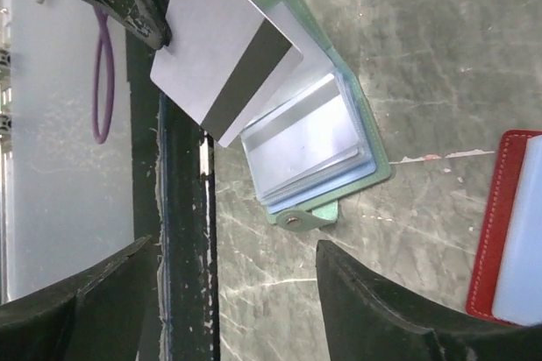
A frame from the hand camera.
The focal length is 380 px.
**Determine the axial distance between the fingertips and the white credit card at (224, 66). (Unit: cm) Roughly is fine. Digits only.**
6

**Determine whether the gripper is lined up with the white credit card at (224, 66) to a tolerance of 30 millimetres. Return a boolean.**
false

